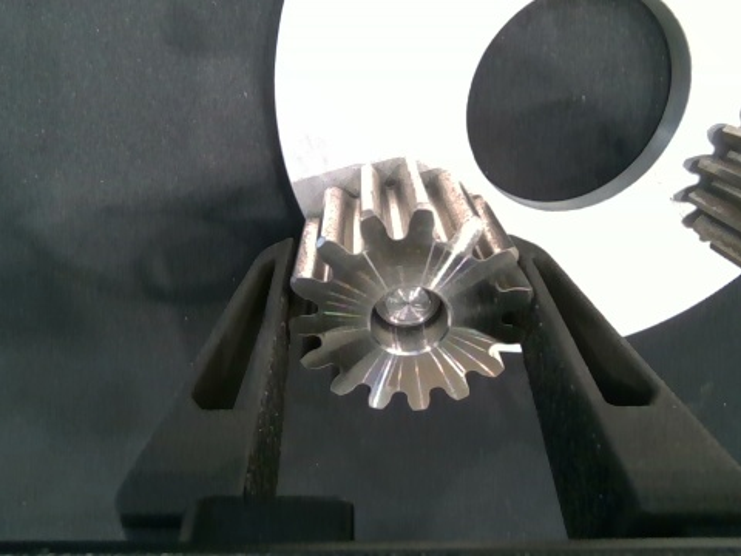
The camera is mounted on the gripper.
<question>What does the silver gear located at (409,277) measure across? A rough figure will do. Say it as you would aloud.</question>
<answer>forty-eight millimetres</answer>
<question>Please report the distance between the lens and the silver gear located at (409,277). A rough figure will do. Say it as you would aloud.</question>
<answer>ninety-nine millimetres</answer>
